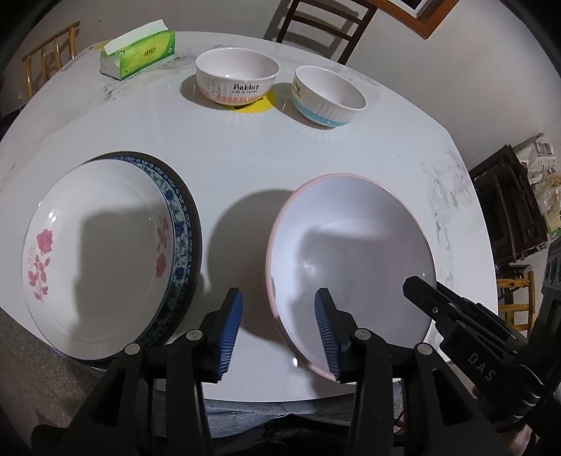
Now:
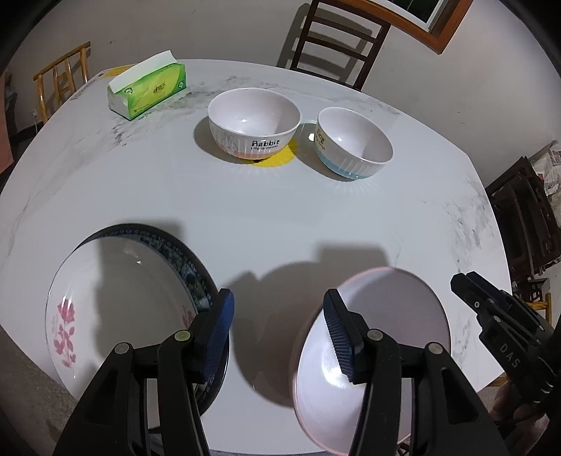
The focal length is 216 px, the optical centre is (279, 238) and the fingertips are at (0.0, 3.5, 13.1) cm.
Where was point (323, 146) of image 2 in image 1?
[299, 94]
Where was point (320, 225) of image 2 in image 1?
[295, 162]
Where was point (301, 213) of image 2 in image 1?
[277, 150]
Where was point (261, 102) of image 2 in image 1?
[244, 60]
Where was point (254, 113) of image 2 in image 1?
[237, 70]
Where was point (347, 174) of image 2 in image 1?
[322, 120]
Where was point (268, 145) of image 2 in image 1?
[248, 89]
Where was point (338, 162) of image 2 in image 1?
[313, 107]
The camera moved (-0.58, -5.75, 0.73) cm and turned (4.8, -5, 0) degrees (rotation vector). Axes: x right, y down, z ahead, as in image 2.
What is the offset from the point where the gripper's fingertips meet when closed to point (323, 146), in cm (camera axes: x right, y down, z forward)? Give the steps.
In image 1: (299, 94)
Lens distortion: too large to triangulate
Depth by eye ≈ 24.3 cm
Right of the camera ≈ 5.4 cm
Down from the camera ≈ -11.2 cm
Offset = (right, down, depth) - fingertips = (5.4, -11.2, 24.3) - (0.0, 3.5, 13.1) = (5.4, -14.7, 11.2) cm
Would the fingertips close on that exact spot? no
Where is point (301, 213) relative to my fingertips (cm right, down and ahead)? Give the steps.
In image 1: (277, 150)
Lens distortion: too large to triangulate
Depth by eye ≈ 24.9 cm
Right of the camera = (x - centre x) × depth / focal length = (301 - 279) × 24.9 / 216 = 2.5 cm
Down from the camera = (y - centre y) × depth / focal length = (213 - 238) × 24.9 / 216 = -2.9 cm
Offset = (right, down, depth) - fingertips = (2.5, -2.9, 24.9) - (0.0, 3.5, 13.1) = (2.5, -6.4, 11.8) cm
Would the fingertips close on that exact spot? no
